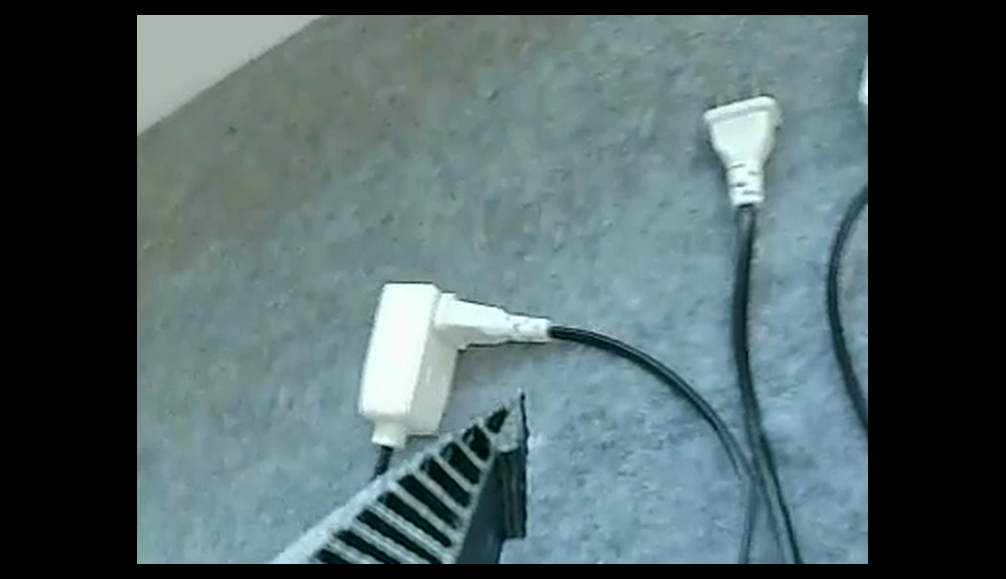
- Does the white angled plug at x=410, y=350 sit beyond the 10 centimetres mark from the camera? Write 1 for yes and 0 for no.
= 1
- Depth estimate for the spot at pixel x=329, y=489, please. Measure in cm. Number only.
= 32.5
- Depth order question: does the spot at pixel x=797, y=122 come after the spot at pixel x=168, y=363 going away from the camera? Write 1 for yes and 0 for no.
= 0
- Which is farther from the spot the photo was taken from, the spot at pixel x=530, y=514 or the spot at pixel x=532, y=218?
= spot at pixel x=532, y=218
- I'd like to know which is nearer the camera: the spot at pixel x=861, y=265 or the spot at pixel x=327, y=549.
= spot at pixel x=327, y=549
